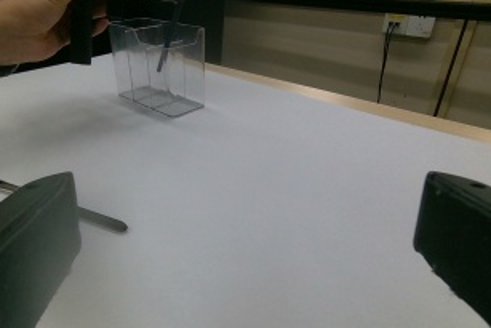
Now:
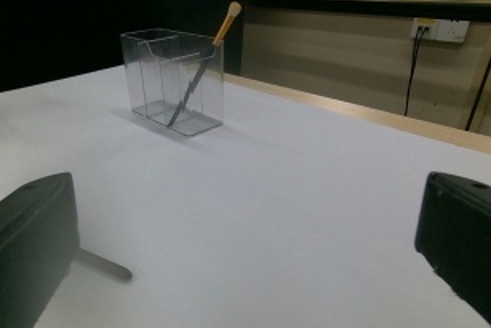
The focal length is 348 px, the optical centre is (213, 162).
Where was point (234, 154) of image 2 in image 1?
[214, 133]
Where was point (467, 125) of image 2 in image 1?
[435, 115]
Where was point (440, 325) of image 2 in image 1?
[382, 260]
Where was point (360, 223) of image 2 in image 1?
[323, 187]
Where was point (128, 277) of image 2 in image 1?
[124, 229]
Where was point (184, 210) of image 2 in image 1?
[171, 179]
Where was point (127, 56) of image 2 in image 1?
[114, 44]
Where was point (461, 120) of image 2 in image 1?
[429, 111]
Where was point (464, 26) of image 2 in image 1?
[431, 22]
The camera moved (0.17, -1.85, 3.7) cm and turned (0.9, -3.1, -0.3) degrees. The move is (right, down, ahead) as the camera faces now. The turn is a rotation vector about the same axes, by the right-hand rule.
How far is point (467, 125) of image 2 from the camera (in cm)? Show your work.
In image 1: (435, 115)
Lens distortion: small
With the camera's turn undone = (435, 115) rotated by (-0.9, 3.1, 0.3) degrees = (462, 120)
Disparity in x = 462 - 467 = -5 px, too small to triangulate
Depth by eye ≈ 129.2 cm
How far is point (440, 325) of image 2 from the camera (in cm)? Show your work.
In image 1: (382, 260)
Lens distortion: small
With the camera's turn undone = (382, 260) rotated by (-0.9, 3.1, 0.3) degrees = (406, 270)
Disparity in y = 270 - 325 = -55 px
Pixels from centre = 270 - 162 = 108 px
Depth = (focal length * move down - pixels from centre * move ahead) / disparity = (348 * (-1.85) - 108 * 3.7) / (-55) = (-643.8 - 399.6) / (-55) = -1043.4 / (-55) = 19.0 cm
